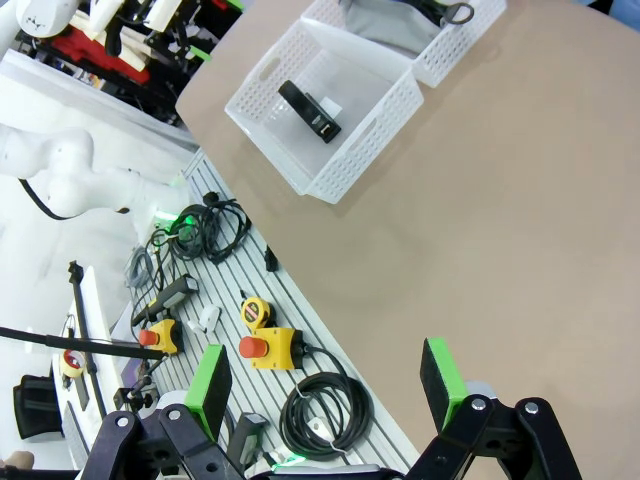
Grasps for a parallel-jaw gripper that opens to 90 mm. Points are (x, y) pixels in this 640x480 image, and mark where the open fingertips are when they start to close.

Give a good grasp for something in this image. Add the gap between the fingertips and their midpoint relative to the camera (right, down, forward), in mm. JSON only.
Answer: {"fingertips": [[300, 123], [324, 100]], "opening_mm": 52, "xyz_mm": [-12, -209, 538]}

